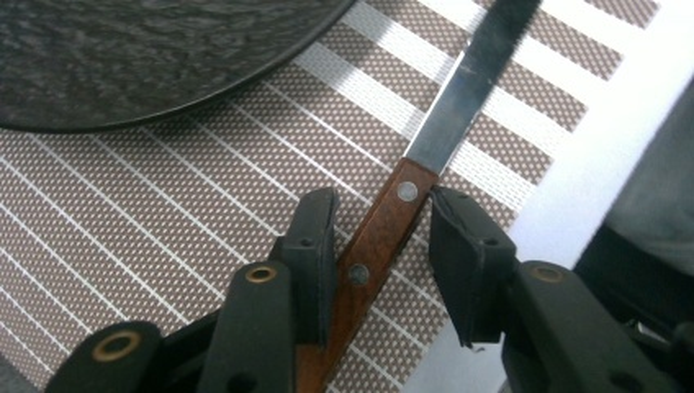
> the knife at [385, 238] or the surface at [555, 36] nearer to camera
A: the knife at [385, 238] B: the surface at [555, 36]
A
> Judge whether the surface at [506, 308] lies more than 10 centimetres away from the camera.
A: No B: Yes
A
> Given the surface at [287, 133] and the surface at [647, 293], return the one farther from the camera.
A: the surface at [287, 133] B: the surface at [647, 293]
B
